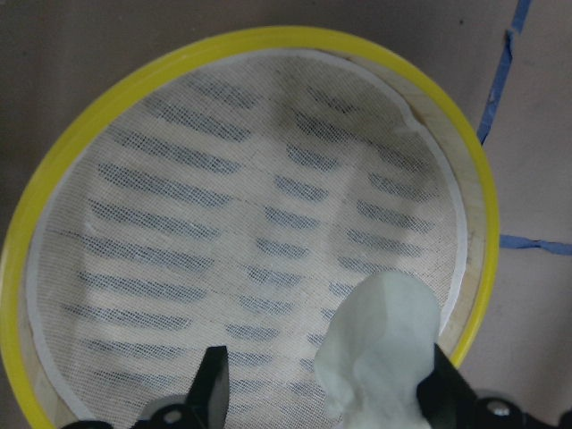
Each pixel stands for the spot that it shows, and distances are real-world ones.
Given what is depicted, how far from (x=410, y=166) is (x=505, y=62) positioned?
105 mm

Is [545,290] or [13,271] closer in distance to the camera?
[13,271]

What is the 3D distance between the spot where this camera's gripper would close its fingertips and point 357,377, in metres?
0.02

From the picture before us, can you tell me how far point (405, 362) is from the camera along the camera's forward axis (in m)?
0.14

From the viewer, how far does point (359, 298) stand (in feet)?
0.54

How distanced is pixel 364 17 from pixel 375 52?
0.220ft

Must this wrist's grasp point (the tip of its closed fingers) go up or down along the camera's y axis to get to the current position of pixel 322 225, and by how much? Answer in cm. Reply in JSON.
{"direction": "up", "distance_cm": 5.2}

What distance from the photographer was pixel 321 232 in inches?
8.92

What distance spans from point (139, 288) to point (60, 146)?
0.279 feet

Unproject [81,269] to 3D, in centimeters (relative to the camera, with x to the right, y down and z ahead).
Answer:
(-9.0, 2.3, 18.1)

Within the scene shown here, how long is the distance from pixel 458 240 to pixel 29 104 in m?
0.22

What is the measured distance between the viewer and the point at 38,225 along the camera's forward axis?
0.14 meters

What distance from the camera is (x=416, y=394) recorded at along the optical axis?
0.469 ft

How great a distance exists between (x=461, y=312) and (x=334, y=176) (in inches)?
4.10

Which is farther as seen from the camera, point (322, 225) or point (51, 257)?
point (322, 225)

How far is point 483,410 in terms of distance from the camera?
107mm

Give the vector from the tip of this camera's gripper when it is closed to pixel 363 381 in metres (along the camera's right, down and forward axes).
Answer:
(0.014, 0.002, -0.011)

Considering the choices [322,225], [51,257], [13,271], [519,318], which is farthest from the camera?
[519,318]

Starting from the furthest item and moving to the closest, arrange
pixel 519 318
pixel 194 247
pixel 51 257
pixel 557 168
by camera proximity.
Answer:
pixel 519 318
pixel 557 168
pixel 194 247
pixel 51 257

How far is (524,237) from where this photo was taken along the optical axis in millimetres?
310

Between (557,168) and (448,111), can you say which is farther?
(557,168)

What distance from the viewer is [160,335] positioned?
0.675ft

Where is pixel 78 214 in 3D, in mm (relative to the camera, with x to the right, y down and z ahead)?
(-88, -1, 173)

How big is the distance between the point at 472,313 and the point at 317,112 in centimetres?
13.6

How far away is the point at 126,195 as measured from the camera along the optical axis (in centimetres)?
18.2

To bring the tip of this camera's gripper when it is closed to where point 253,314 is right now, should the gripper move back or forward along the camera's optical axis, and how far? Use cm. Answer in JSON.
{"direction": "forward", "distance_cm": 6.4}

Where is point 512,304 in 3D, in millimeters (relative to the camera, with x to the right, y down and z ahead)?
(178, 70, 329)
